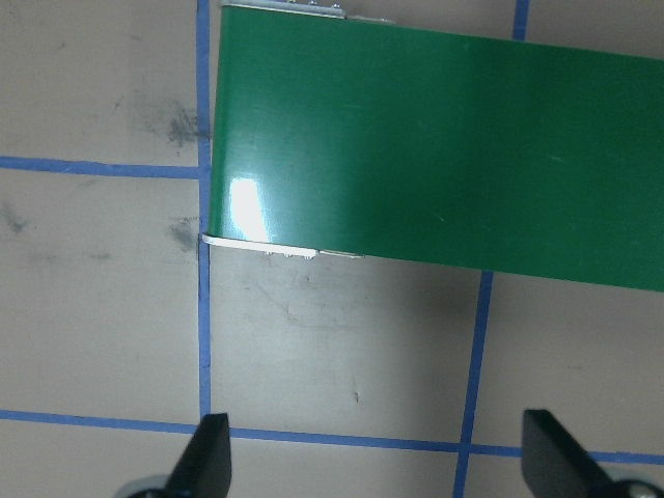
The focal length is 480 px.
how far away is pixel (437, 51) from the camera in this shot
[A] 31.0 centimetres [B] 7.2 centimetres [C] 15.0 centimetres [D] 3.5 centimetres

[A]

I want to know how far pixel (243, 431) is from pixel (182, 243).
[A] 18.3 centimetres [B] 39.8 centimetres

[A]

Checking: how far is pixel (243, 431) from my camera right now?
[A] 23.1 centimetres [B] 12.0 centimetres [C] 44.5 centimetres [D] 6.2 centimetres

[C]

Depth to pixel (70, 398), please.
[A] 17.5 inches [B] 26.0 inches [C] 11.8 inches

[A]

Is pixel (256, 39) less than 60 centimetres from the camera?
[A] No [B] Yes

[B]

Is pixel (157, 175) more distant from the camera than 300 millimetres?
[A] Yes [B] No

[A]

